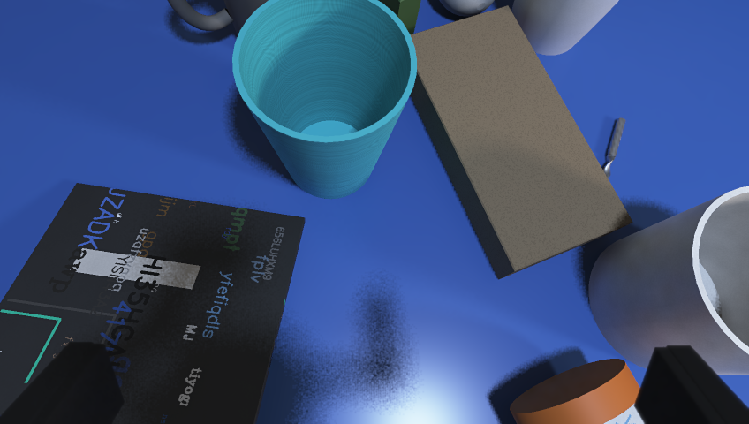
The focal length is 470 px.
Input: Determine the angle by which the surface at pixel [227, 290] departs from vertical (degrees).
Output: 72
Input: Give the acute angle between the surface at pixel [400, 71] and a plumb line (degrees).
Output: 7
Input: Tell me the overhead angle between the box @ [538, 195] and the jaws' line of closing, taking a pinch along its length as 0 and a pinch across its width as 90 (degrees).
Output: 68
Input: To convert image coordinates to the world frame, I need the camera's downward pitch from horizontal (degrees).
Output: 72
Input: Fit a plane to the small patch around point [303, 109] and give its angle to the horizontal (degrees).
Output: 83
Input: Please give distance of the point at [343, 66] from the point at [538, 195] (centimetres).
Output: 14.6
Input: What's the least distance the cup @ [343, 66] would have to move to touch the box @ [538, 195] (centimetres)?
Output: 3.9
